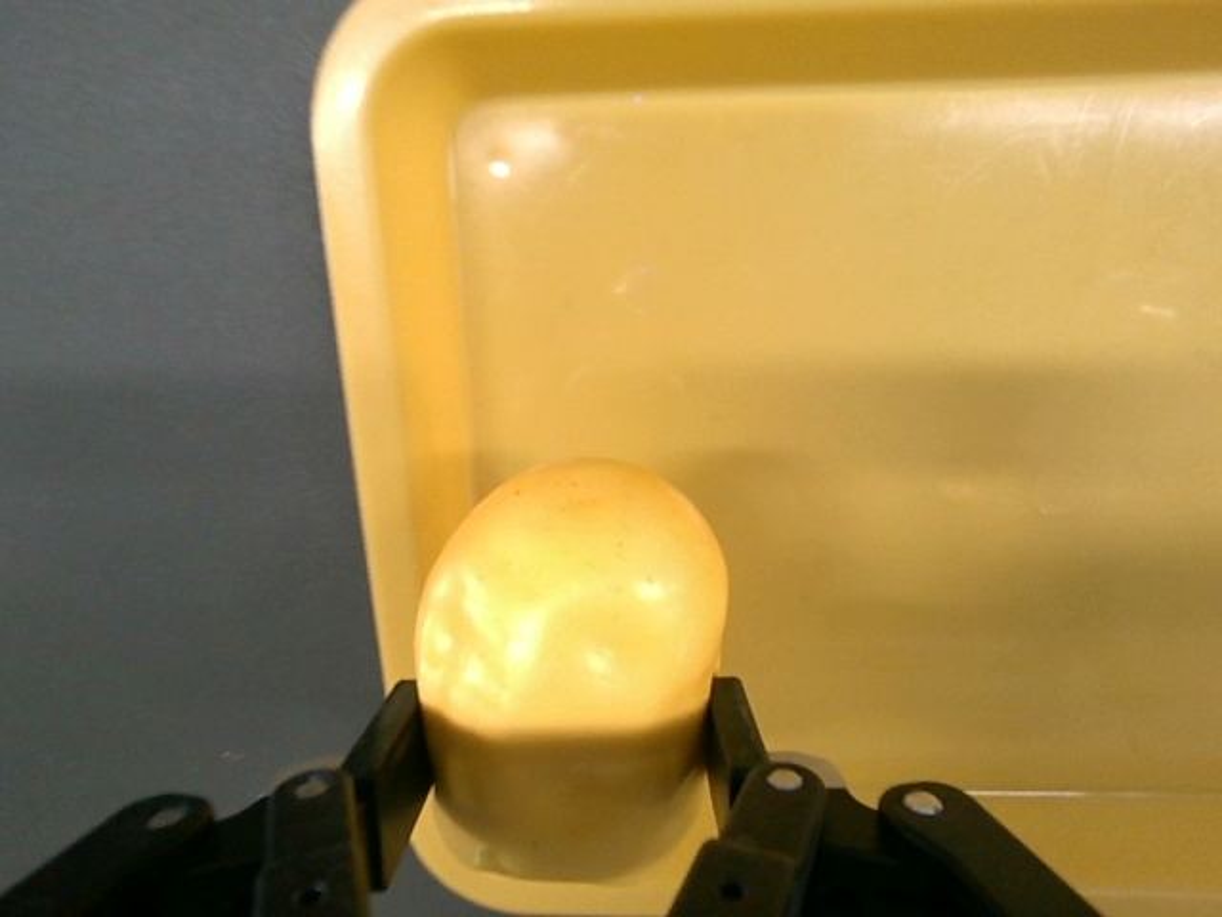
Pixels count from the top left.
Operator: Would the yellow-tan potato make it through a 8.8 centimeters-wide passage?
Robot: Yes.
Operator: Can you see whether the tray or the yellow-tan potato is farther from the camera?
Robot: The tray.
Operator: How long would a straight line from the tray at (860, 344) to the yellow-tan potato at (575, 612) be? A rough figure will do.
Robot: ~12 centimeters.
